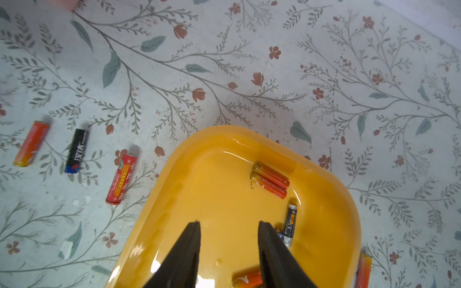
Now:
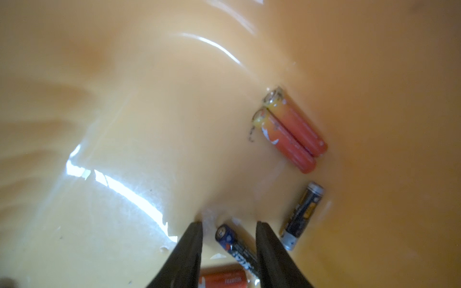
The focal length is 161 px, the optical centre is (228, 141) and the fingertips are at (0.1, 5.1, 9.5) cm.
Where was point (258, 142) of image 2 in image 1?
[256, 188]
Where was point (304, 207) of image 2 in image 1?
[289, 218]
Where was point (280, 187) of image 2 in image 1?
[273, 210]
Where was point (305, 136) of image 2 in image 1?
[277, 180]
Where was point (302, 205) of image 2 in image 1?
[288, 217]
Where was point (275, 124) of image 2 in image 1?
[260, 178]
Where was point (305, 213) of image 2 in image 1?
[290, 221]
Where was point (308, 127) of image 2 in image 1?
[277, 176]
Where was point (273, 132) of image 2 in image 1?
[260, 182]
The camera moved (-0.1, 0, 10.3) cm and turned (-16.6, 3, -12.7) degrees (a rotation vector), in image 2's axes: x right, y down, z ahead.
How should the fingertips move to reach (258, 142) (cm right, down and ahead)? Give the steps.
In image 1: (256, 188)
Lens distortion: small
Corrected for the turn = (256, 188) rotated by (16.6, -3, 12.7) degrees = (241, 144)
Parallax in x = 241 - 258 = -17 px
Pixels from centre = 241 - 228 = 13 px
Depth = (focal length * move right - pixels from centre * move ahead) / parallax = (161 * (-0.1) - 13 * 10.3) / (-17) = (-16.1 - 133.9) / (-17) = -150 / (-17) = 8.8 cm
Right of the camera = (x - centre x) * depth / focal length = (258 - 228) * 8.8 / 161 = 1.6 cm
Down from the camera = (y - centre y) * depth / focal length = (142 - 141) * 8.8 / 161 = 0.1 cm
Offset = (right, down, depth) - fingertips = (1.6, 0.1, 8.8) - (0.1, 5.1, 9.5) = (1.5, -5.0, -0.7) cm
Would closing now pinch that exact spot? no
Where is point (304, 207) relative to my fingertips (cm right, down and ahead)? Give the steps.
In image 1: (289, 218)
Lens distortion: small
Corrected for the turn = (289, 218) rotated by (16.6, -3, 12.7) degrees = (263, 175)
Parallax in x = 263 - 304 = -41 px
Pixels from centre = 263 - 228 = 35 px
Depth = (focal length * move right - pixels from centre * move ahead) / parallax = (161 * (-0.1) - 35 * 10.3) / (-41) = (-16.1 - 360.5) / (-41) = -376.6 / (-41) = 9.2 cm
Right of the camera: about 4.3 cm
Down from the camera: about 3.5 cm
Offset = (right, down, depth) - fingertips = (4.3, 3.5, 9.2) - (0.1, 5.1, 9.5) = (4.2, -1.6, -0.3) cm
Would closing now pinch that exact spot? maybe
